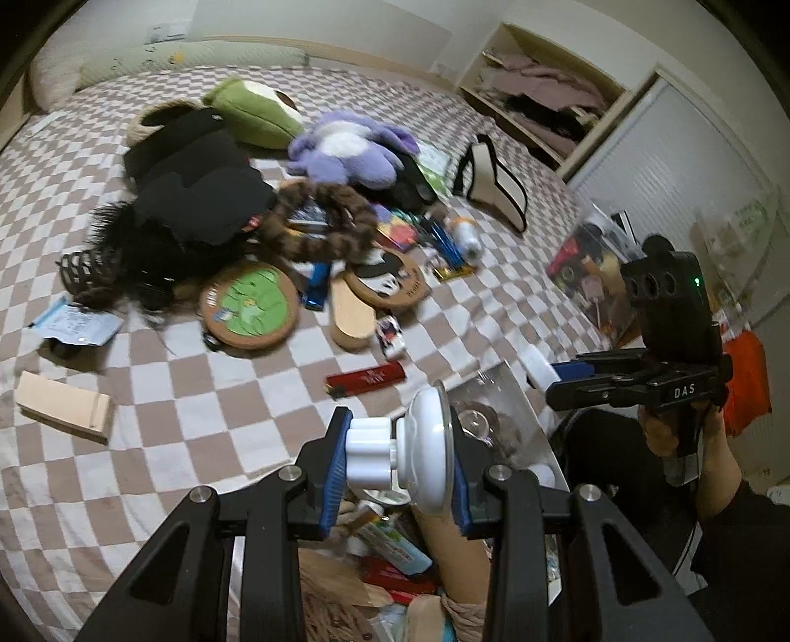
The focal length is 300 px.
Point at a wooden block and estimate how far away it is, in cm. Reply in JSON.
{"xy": [352, 315], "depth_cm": 30.2}
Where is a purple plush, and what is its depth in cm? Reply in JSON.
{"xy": [341, 150], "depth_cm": 39.1}
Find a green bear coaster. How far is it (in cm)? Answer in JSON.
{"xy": [251, 301], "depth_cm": 26.4}
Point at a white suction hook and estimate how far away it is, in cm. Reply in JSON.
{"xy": [420, 453], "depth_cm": 8.7}
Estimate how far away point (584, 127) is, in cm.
88.9
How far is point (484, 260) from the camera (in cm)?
49.3
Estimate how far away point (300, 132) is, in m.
0.406
